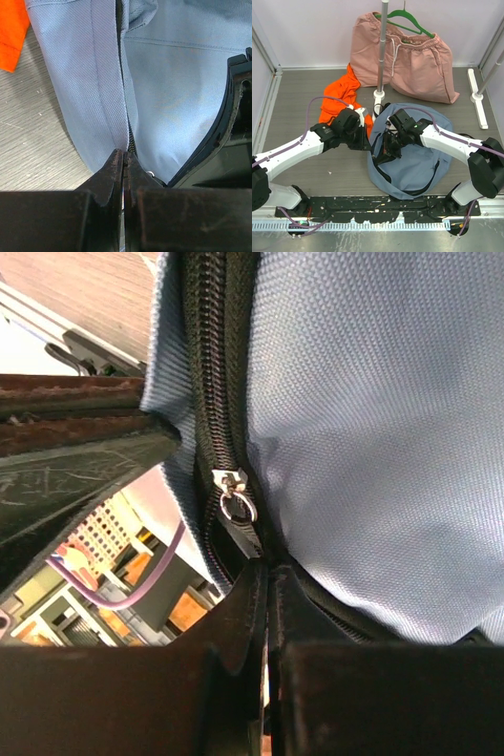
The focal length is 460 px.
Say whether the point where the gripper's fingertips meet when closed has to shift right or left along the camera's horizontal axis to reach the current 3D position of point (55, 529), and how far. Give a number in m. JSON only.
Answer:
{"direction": "left", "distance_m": 0.055}

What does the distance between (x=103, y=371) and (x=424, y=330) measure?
37.2 centimetres

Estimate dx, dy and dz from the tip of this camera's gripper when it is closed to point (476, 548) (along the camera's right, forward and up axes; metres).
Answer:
(0.071, 0.001, 0.005)

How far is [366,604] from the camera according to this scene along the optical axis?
16.6 centimetres

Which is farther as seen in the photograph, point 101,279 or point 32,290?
point 32,290

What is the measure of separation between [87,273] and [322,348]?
313 millimetres

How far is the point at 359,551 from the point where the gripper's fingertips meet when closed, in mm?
35

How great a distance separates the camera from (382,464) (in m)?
0.140

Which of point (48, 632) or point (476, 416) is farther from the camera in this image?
point (48, 632)

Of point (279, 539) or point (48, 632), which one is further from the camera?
point (48, 632)

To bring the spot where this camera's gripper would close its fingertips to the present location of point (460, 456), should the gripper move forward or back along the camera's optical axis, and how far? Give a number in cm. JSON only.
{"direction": "back", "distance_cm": 2.0}

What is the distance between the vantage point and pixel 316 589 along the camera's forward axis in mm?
165

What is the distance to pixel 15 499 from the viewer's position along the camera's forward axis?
104 mm

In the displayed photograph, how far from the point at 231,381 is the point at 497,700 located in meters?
0.101

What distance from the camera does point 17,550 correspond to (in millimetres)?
121

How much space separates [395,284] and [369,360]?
0.063 ft

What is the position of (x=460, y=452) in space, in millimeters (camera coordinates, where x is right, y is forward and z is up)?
(61, 129, 15)

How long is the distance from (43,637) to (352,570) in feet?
14.204

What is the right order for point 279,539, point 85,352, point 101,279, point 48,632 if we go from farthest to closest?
point 48,632 > point 85,352 > point 101,279 > point 279,539

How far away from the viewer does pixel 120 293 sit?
1.098ft

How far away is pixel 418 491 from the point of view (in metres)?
0.143

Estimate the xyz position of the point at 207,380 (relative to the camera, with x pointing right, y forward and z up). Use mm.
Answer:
(-11, 117, 31)

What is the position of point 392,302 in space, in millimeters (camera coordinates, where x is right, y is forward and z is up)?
(33, 103, 46)

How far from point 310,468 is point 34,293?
45.9 cm

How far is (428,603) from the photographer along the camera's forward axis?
16.0 cm

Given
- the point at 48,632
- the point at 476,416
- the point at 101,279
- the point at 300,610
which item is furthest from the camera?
the point at 48,632

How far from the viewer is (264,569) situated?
12.9cm
